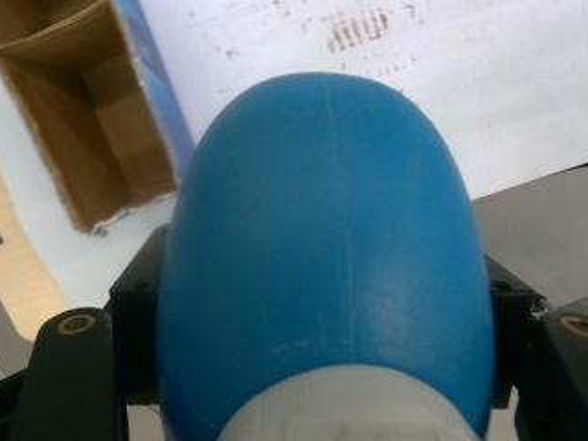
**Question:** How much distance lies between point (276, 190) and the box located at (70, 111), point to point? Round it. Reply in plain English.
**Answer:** Measured in 3D, the distance from point (276, 190) to the box located at (70, 111) is 39 cm.

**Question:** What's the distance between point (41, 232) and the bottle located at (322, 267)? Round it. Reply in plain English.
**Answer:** distance from point (41, 232) to the bottle located at (322, 267) is roughly 53 cm

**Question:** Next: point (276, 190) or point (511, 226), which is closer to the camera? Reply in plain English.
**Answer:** Looking at point (276, 190) and point (511, 226), what sits nearer the lens is point (276, 190).

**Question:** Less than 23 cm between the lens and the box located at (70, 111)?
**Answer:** Nope.

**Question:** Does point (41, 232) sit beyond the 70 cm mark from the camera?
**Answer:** Nope.

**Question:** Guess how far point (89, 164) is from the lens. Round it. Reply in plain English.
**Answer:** From where the picture was taken, point (89, 164) is about 38 cm away.

